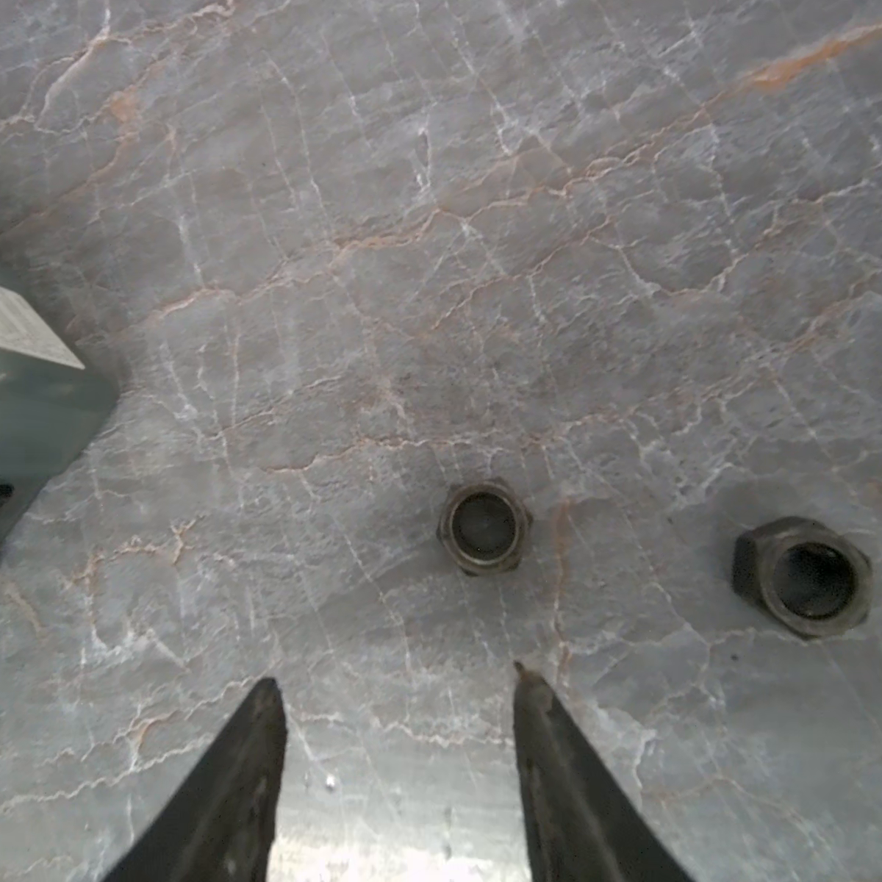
How should I move — left/right, up/down — so the gripper aims at the wide nut seen at (801, 571)?
a) left 8.7 cm; up 1.3 cm
b) right 8.7 cm; up 1.3 cm
b
Along the viewing direction, how far away is the wide nut seen at (801, 571)?
a) 68.0 cm
b) 10.6 cm
c) 19.7 cm
d) 36.6 cm
b
